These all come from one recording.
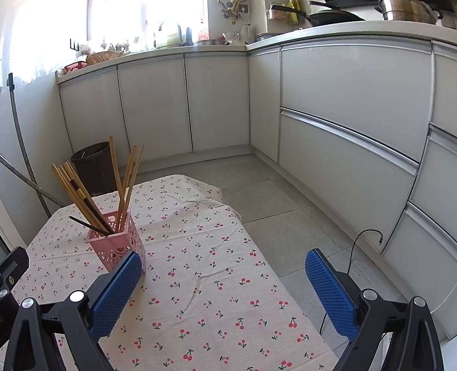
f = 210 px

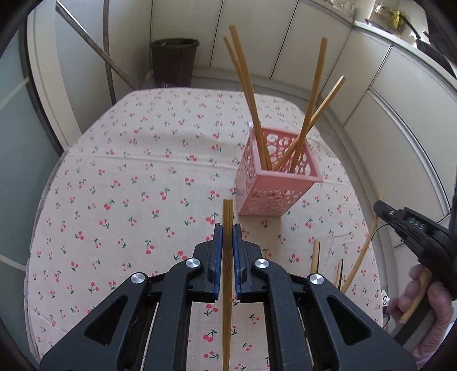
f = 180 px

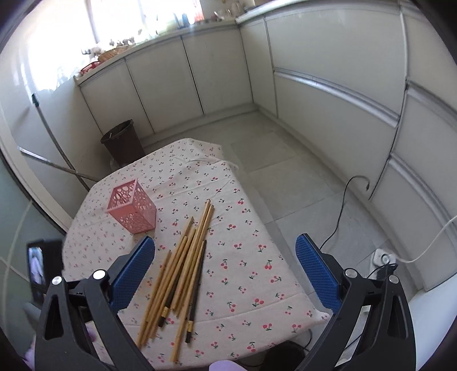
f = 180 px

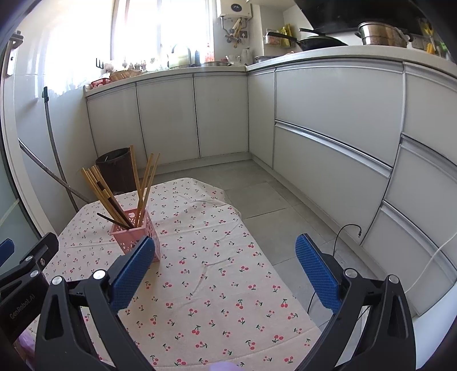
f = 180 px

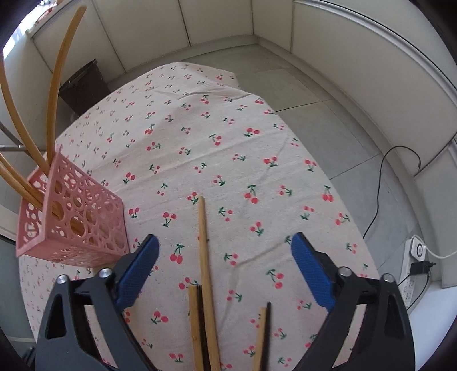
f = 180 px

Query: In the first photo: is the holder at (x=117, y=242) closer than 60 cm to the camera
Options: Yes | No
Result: Yes
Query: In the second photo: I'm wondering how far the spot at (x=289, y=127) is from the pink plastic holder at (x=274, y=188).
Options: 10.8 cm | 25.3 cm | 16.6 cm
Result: 25.3 cm
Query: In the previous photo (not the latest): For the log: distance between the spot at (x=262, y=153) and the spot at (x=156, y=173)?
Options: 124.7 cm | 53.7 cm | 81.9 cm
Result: 81.9 cm
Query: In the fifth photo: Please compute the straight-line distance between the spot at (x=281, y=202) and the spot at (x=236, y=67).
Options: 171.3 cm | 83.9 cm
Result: 83.9 cm
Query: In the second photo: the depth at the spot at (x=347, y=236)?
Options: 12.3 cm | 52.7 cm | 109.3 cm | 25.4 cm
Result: 25.4 cm
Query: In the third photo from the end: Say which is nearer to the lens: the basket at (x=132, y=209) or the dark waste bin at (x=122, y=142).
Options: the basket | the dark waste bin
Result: the basket
